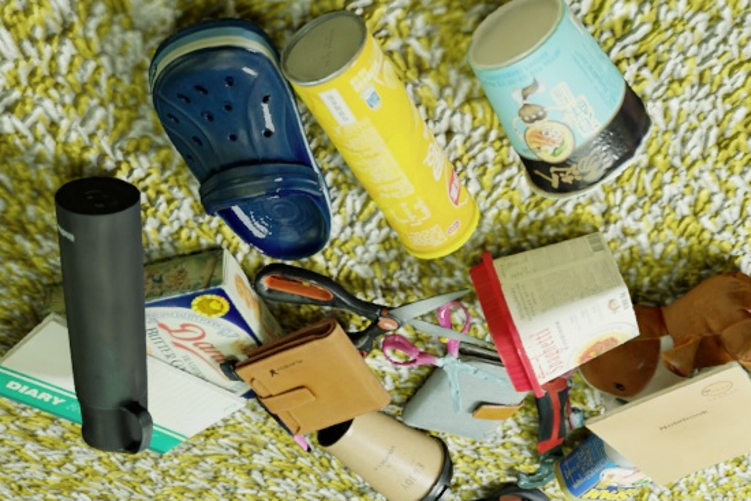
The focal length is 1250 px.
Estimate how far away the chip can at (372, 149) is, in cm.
96.4
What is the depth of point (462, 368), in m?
1.213
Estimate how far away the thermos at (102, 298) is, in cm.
106.5
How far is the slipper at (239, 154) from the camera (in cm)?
96.6
